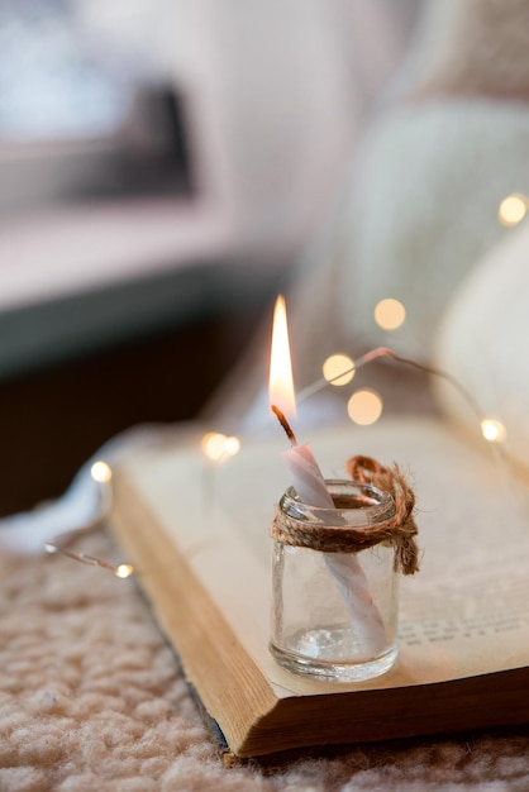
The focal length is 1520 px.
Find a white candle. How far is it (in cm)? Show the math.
Position in the image: (320, 494)
Edges: (277, 299), (371, 655)
Span in pixels = sqrt((371 - 277)^2 + (655 - 299)^2) = 368 px
Real span ≈ 7.8 cm
Depth = focal length * real span / span in pixels = 1520 * 7.8 / 368 = 32.2 cm
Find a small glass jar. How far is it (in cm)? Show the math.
Position in the image: (336, 592)
Edges: (333, 678), (341, 481)
Span in pixels = sqrt((341 - 333)^2 + (678 - 481)^2) = 197 px
Real span ≈ 4.2 cm
Depth = focal length * real span / span in pixels = 1520 * 4.2 / 197 = 32.4 cm
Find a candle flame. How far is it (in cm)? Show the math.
Position in the image: (281, 363)
Edges: (279, 296), (289, 416)
Span in pixels = sqrt((289 - 279)^2 + (416 - 296)^2) = 120 px
Real span ≈ 2.6 cm
Depth = focal length * real span / span in pixels = 1520 * 2.6 / 120 = 32.9 cm
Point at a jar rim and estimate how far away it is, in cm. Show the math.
Position in the image: (342, 515)
Edges: (280, 506), (394, 504)
Span in pixels = sqrt((394 - 280)^2 + (506 - 504)^2) = 114 px
Real span ≈ 2.4 cm
Depth = focal length * real span / span in pixels = 1520 * 2.4 / 114 = 32.0 cm
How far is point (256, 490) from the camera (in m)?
0.437
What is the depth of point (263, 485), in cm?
44.0
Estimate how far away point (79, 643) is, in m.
0.374
